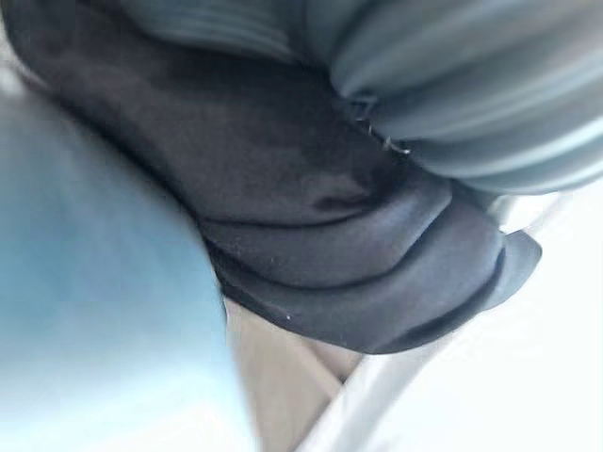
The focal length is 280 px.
The distance from the camera to pixel (6, 295) comes out to 8 centimetres.
Pixel (163, 382) and pixel (40, 423) differ in depth, and the closer of them is pixel (40, 423).
From where the picture was taken, pixel (559, 164) is about 6 centimetres away.
Along the camera's viewing axis, pixel (113, 369) is 9 centimetres out.
